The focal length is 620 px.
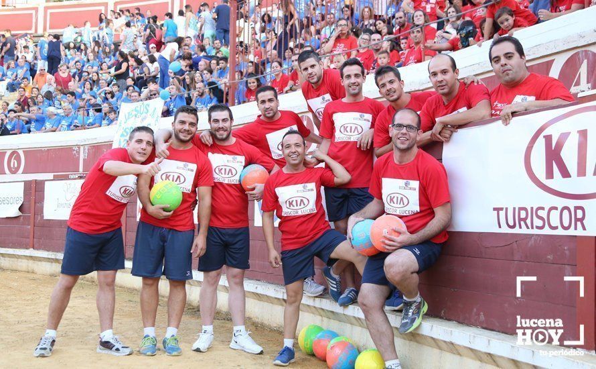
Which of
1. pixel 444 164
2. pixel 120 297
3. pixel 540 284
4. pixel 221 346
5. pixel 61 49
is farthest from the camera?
pixel 61 49

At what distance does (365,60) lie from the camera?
952 centimetres

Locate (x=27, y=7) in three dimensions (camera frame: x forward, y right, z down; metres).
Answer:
(30.39, -13.31, -8.67)

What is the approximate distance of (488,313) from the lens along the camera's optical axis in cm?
461

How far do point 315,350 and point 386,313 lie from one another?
37.9 inches

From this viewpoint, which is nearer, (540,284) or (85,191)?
(540,284)

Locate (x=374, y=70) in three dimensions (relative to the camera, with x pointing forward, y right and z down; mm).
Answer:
(8938, 1098, -1640)

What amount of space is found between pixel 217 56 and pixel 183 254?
8410mm

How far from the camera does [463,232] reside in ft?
16.0

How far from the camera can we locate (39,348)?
18.7 feet

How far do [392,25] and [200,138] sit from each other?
4.90 meters

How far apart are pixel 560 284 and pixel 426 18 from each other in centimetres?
607

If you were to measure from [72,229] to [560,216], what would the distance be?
13.9 ft

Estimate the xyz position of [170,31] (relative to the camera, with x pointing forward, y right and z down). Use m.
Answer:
(19.53, -4.03, -4.81)

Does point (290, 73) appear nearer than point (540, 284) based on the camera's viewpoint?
No

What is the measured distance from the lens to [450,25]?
8719mm

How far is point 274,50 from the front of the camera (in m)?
10.1

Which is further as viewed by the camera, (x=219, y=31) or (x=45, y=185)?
(x=219, y=31)

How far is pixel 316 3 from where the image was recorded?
958 cm

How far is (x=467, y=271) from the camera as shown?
486 centimetres

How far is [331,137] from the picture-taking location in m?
6.00

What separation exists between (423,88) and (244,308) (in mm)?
2985

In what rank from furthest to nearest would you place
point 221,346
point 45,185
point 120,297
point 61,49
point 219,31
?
point 61,49 → point 219,31 → point 45,185 → point 120,297 → point 221,346
